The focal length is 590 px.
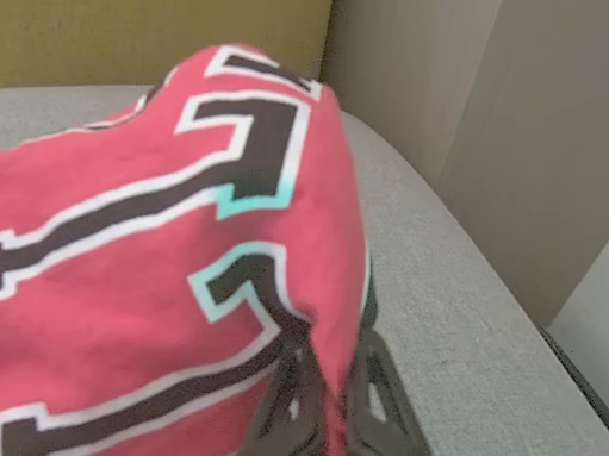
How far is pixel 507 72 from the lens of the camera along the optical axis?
0.370 meters

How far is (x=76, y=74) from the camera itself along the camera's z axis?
0.435 meters

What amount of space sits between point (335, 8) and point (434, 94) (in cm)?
14.7

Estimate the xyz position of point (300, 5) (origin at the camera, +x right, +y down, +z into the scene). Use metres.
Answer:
(-0.002, -0.166, 0.465)

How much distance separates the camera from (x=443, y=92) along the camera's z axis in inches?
15.59

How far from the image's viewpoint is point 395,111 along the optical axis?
45.2 cm

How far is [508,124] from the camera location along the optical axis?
1.306ft

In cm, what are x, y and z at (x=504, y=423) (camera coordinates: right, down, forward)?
(7.7, 7.5, 21.7)

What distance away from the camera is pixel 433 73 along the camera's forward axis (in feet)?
1.324

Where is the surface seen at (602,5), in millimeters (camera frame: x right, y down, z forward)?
(177, -132, 358)

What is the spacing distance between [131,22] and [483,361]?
329 mm

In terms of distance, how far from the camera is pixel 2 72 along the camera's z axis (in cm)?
42.5

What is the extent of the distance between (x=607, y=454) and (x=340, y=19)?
39.6cm

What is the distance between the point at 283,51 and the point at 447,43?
0.147 meters

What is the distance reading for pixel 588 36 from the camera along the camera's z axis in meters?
0.370

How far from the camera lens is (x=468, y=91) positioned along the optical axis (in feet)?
1.224

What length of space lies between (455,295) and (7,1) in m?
0.335
